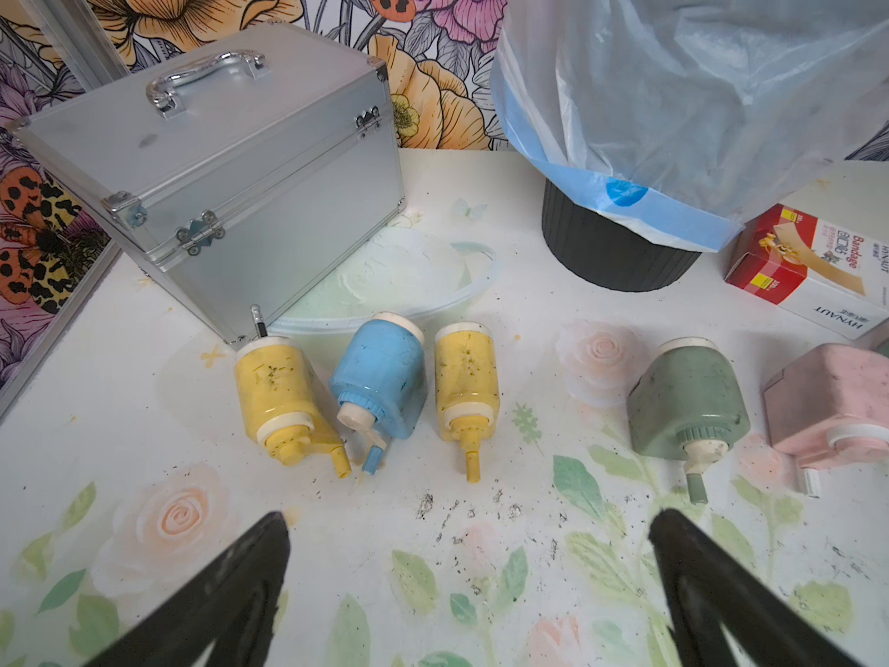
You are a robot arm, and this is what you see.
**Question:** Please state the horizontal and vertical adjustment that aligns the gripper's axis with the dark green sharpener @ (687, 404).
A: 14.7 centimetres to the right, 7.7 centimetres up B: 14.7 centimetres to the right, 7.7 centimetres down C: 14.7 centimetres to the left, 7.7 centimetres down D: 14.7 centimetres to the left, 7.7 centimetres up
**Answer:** B

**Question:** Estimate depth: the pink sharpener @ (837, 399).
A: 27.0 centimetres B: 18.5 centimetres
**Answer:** A

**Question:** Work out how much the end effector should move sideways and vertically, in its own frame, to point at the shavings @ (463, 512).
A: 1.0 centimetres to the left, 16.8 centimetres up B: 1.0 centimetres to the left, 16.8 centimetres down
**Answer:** B

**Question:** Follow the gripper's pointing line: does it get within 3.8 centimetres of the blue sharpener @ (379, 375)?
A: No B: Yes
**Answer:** A

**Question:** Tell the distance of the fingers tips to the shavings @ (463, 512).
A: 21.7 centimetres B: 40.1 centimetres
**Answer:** A

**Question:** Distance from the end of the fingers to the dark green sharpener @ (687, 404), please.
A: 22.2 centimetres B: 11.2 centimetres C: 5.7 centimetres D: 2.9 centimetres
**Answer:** A

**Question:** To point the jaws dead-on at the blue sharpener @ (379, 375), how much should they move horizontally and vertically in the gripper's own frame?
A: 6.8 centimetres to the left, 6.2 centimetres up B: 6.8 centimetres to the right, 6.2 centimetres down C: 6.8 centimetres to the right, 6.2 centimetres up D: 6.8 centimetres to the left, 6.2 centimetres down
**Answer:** D

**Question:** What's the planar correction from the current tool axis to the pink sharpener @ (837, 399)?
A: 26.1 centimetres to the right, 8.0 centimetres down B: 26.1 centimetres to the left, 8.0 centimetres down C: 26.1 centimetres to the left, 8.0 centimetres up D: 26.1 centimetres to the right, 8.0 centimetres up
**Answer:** A

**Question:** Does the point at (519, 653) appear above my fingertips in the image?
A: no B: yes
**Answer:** A

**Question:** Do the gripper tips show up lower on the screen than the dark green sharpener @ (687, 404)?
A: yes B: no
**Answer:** A

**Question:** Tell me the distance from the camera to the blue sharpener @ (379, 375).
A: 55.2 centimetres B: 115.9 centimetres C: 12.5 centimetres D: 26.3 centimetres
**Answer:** D

